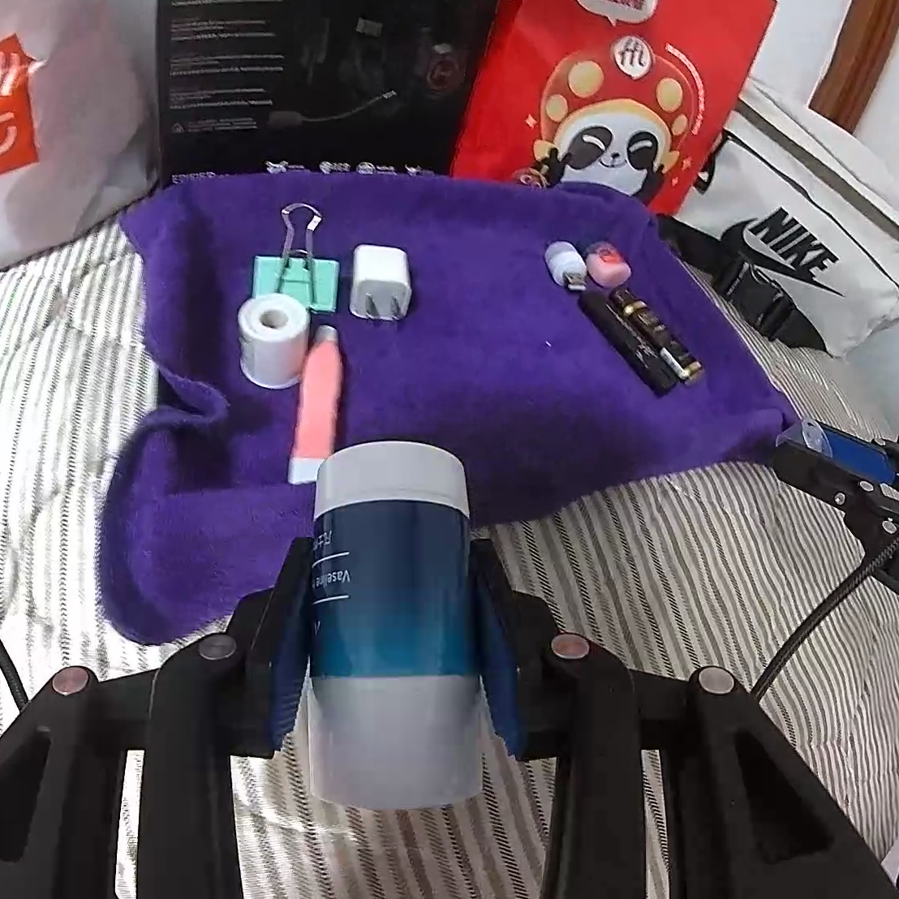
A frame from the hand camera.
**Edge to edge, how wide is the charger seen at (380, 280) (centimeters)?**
3.0 centimeters

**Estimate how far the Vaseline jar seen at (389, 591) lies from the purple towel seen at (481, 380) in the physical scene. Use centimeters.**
16.4 centimeters

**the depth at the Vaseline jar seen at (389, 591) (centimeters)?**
9.1 centimeters

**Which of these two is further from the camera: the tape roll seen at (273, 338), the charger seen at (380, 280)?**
the charger

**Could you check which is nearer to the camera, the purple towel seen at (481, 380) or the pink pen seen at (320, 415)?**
the pink pen

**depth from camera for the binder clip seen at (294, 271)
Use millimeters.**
237 millimeters

